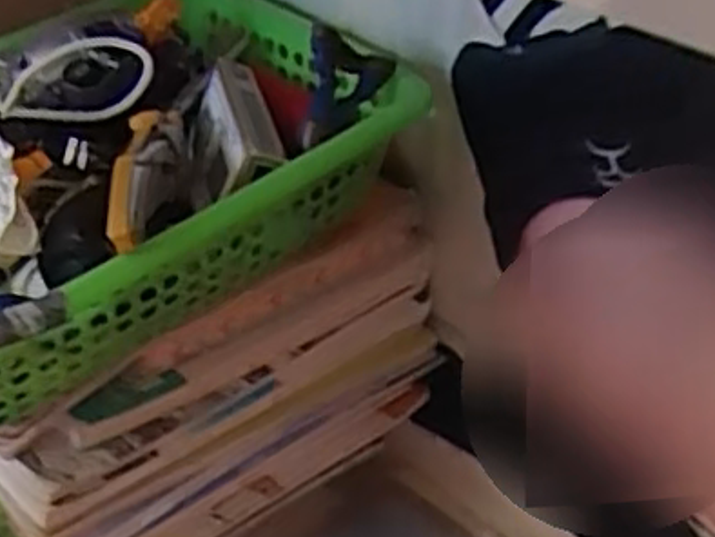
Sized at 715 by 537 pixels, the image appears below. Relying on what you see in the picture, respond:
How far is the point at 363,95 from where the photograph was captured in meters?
0.547

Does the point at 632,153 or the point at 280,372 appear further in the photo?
the point at 280,372

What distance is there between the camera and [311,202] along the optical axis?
521mm

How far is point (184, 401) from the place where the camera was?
1.720 ft

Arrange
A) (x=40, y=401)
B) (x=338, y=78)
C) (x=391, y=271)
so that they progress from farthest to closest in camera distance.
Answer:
(x=391, y=271)
(x=338, y=78)
(x=40, y=401)

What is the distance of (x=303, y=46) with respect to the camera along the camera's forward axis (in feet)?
1.915

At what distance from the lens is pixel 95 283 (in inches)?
16.82

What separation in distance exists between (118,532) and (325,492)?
0.724ft

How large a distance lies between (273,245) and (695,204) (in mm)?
189

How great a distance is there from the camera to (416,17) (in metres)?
0.682

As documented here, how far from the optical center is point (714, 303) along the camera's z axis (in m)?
0.485

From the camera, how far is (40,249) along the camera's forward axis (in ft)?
1.495

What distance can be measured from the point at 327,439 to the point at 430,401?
0.094 m

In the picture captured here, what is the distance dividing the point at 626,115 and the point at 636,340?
4.13 inches

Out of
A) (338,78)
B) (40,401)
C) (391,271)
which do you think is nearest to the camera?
(40,401)

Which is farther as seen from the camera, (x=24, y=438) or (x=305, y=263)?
(x=305, y=263)

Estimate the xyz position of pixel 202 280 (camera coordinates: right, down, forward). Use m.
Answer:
(-0.071, 0.005, 0.493)

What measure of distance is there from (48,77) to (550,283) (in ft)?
0.910

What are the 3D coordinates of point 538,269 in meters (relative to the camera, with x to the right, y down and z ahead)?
(0.086, 0.001, 0.531)

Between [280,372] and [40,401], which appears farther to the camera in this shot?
[280,372]

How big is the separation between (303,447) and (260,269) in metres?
0.118

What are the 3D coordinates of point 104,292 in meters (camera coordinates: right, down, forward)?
(-0.104, 0.010, 0.437)

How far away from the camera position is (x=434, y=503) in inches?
27.40
